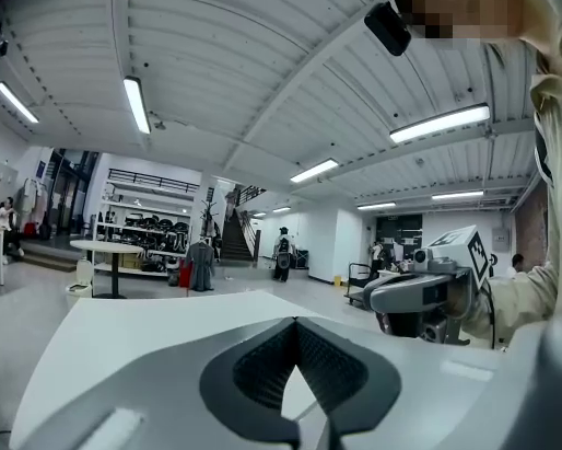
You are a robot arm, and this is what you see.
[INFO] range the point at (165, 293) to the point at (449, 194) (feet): 20.0
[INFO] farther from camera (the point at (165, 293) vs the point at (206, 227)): point at (206, 227)
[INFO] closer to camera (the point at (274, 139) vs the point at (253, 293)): point at (253, 293)
